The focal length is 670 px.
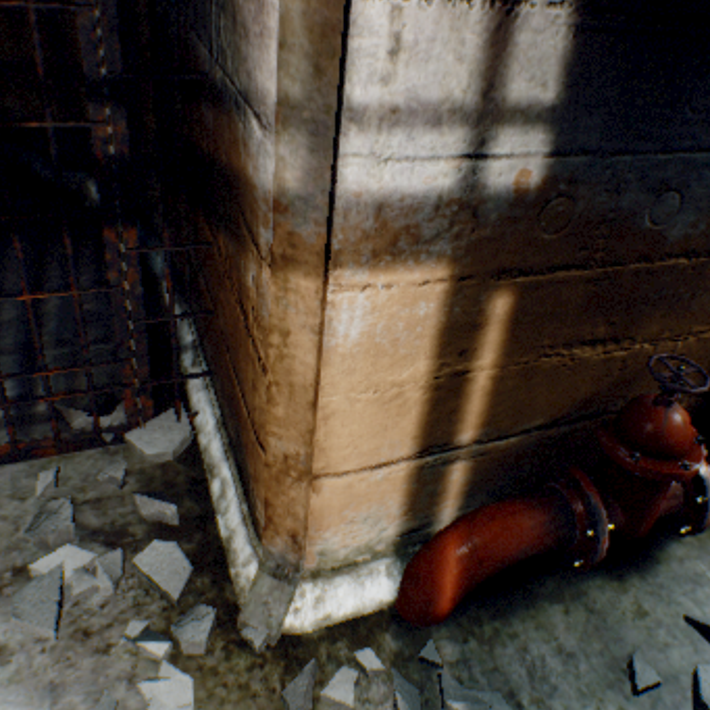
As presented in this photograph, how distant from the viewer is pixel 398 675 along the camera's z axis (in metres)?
2.15

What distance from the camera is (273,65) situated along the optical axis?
140 cm

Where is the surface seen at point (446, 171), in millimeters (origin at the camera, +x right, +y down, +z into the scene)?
(215, -428, 1511)

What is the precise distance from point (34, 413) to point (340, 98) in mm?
2275

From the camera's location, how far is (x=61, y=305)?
366cm

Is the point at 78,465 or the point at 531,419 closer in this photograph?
the point at 531,419

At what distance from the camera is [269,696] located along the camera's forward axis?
2.11m

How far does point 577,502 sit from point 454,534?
0.45m

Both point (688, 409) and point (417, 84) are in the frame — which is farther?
point (688, 409)

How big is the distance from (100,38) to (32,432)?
1.69m

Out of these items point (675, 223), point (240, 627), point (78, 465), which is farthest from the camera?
point (78, 465)

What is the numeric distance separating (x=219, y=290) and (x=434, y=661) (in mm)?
1449

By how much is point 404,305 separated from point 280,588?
1.10 meters

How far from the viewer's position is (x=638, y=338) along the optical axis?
2141mm

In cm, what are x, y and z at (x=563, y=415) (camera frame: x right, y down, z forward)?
(71, 20, 225)

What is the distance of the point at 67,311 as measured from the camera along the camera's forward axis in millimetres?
3614

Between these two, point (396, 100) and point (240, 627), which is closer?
point (396, 100)

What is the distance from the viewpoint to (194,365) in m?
3.18

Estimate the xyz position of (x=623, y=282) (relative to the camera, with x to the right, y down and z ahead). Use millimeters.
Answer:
(811, -223, 1953)

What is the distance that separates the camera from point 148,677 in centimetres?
210

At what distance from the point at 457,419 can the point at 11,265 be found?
3.04 m

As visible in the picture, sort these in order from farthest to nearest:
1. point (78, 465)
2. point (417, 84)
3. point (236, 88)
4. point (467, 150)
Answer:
point (78, 465) → point (236, 88) → point (467, 150) → point (417, 84)

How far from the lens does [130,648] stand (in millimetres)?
2201
